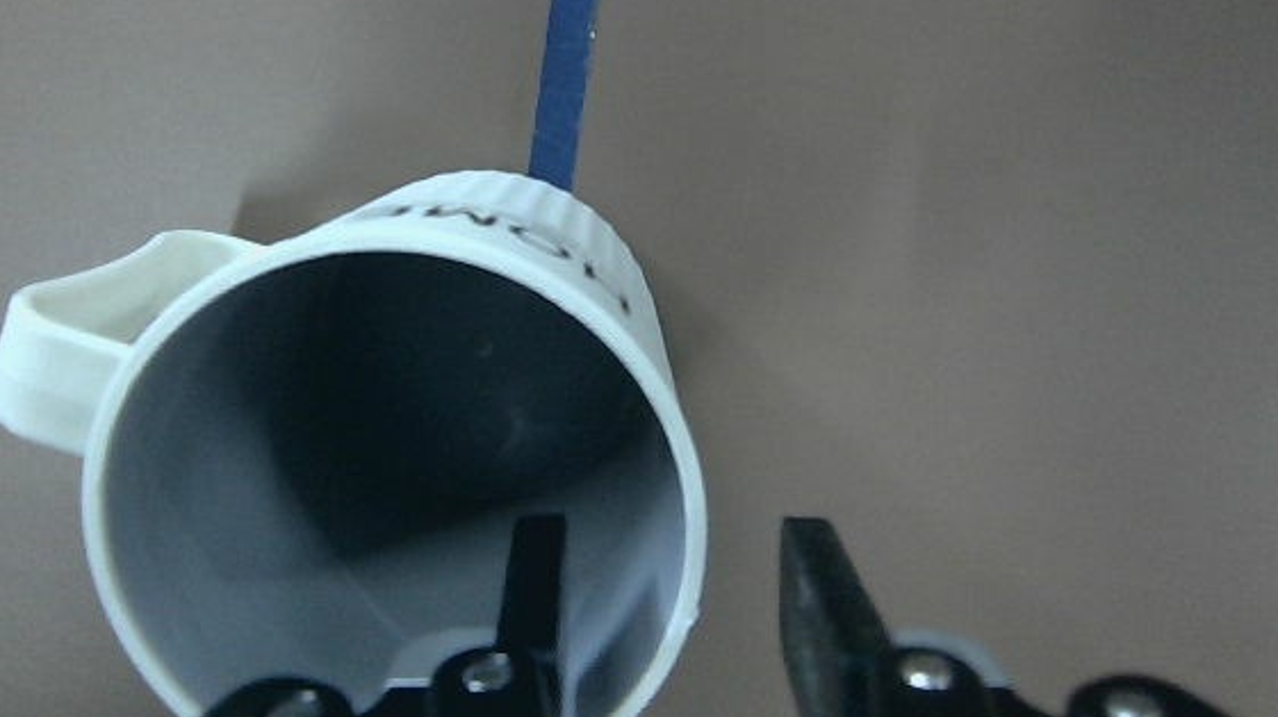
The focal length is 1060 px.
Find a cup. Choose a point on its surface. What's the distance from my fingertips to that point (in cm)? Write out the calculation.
Where the fingertips would meet: at (671, 585), depth ≈ 16.0 cm
Cup: at (292, 542), depth ≈ 18.3 cm
Forward = object depth - fingertip depth = 18.3 - 16.0 = 2.3 cm
Right of the fingertips ≈ -6.4 cm
Down from the fingertips ≈ 0.1 cm
Total distance = sqrt(forward^2 + right^2 + down^2) = sqrt(2.3^2 + (-6.4)^2 + 0.1^2) = 6.8 cm
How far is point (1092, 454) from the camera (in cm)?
23.8
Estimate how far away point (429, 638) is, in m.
0.179
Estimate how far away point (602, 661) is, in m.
0.156
